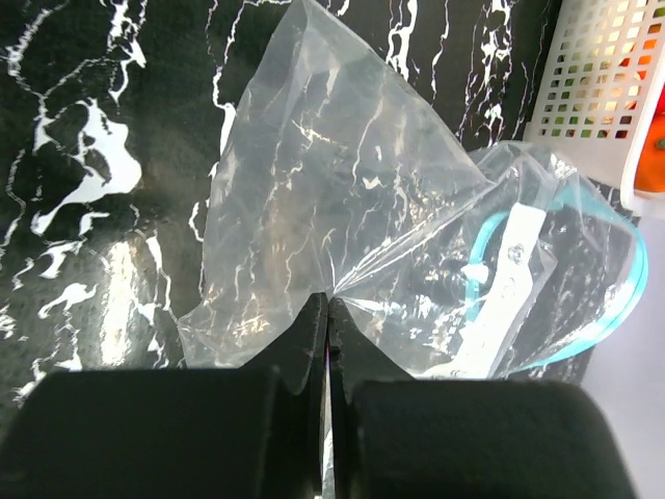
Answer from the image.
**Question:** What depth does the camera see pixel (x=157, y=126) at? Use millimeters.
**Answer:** 181

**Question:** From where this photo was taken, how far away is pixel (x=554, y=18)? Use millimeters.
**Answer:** 363

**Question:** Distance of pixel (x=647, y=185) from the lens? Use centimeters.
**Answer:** 37.9

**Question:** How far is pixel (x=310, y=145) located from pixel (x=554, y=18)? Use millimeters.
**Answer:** 303

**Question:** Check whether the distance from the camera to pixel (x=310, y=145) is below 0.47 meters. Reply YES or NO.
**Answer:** YES.

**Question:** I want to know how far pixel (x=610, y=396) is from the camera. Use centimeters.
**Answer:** 81.1

